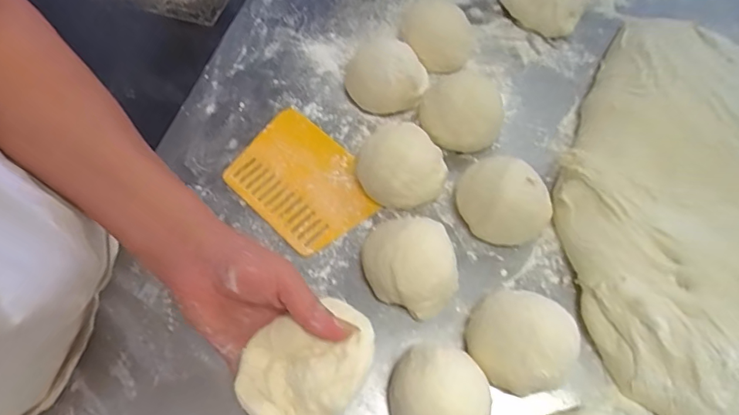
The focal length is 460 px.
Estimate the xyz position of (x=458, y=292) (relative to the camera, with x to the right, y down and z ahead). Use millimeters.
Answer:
(84, 79, 426)

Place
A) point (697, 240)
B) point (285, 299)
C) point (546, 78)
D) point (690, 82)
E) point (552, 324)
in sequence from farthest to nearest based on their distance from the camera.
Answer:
point (546, 78) > point (690, 82) > point (697, 240) > point (552, 324) > point (285, 299)

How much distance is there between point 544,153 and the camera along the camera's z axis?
0.498 m

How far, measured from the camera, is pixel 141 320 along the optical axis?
0.432 meters

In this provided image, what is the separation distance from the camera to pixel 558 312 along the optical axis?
0.370 m

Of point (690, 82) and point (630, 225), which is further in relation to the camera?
point (690, 82)

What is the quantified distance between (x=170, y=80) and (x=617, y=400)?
74.46 inches

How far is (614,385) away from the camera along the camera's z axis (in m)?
0.383

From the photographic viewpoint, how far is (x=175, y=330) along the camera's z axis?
0.426 meters

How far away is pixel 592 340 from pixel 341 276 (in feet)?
0.766

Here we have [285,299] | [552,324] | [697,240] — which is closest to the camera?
[285,299]

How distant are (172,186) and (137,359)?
18.6 centimetres

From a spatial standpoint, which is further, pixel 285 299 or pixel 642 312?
pixel 642 312

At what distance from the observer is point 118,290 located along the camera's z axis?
1.466 feet

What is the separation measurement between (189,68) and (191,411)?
1.690 metres

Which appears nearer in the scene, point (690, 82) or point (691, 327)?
point (691, 327)

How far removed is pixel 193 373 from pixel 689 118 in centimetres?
52.2

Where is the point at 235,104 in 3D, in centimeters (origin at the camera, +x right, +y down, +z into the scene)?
(-15.7, -12.1, 53.4)

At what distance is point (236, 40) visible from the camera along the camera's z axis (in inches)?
22.95

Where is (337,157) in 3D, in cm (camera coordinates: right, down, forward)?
(-3.5, -5.5, 50.0)

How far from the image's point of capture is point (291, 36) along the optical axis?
580 mm

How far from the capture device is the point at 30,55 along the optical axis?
32.0 cm

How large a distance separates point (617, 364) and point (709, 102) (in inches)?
10.72
